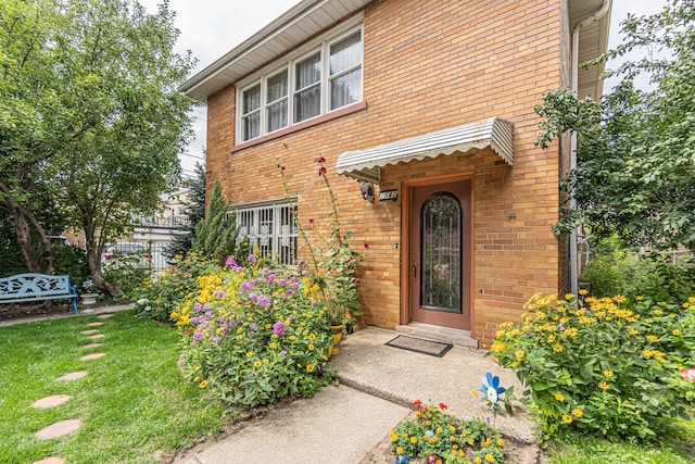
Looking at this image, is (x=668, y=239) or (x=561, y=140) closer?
(x=668, y=239)

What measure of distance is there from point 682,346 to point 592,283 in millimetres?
4969

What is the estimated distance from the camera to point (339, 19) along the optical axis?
253 inches

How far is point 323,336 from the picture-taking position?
12.7 ft

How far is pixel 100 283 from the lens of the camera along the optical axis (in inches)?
369

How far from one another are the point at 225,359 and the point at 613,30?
9.46 m

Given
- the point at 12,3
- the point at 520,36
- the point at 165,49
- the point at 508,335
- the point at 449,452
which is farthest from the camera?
the point at 165,49

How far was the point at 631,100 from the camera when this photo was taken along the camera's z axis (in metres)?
4.88

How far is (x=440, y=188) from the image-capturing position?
525 centimetres

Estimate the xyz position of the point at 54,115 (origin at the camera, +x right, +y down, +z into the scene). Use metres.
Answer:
(-6.64, -2.64, 6.79)

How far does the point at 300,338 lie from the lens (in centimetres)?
364

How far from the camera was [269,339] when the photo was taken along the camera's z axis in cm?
364

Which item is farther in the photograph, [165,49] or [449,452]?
[165,49]

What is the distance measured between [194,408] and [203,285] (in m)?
2.15

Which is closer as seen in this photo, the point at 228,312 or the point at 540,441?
the point at 540,441

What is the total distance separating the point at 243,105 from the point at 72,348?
23.5ft

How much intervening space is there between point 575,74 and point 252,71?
7.64 metres

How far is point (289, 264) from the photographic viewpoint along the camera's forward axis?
24.5 ft

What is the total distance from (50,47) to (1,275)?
6026 millimetres

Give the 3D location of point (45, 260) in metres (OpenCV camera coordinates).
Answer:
(-8.48, 0.79, 8.38)

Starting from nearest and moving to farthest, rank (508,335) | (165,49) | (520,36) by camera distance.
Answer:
1. (508,335)
2. (520,36)
3. (165,49)

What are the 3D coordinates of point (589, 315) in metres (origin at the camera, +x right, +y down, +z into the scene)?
(2.44, 0.84, 3.02)

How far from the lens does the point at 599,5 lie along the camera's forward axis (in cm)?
496
